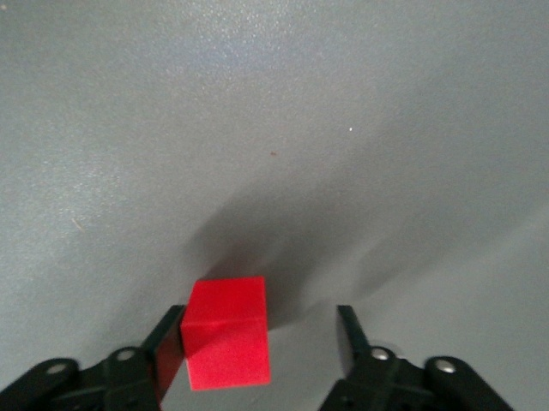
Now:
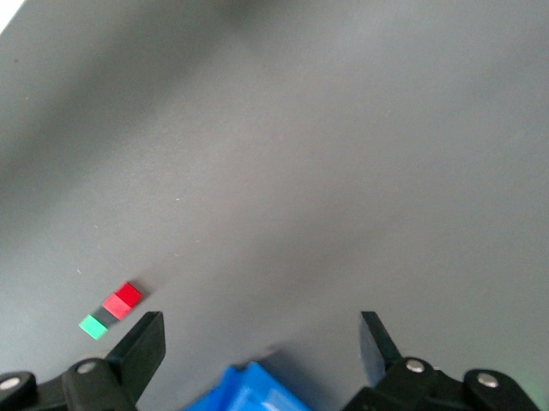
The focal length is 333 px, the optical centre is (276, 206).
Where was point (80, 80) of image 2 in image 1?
out of view
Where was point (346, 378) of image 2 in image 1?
out of view
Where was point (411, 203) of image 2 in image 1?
[446, 331]
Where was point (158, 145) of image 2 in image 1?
out of view
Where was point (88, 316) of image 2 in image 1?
out of view
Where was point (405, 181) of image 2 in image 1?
[428, 285]
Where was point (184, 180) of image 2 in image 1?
out of view
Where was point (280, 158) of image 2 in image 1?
[93, 277]
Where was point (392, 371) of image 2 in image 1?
on the gripper
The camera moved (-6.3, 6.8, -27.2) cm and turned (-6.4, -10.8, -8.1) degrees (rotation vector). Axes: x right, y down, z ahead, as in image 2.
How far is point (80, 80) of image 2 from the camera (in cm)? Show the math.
Same point in image 1: out of view, so can't triangulate
Depth ≈ 43.0 cm
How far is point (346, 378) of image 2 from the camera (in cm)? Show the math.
Same point in image 1: out of view, so can't triangulate
Depth ≈ 54.9 cm
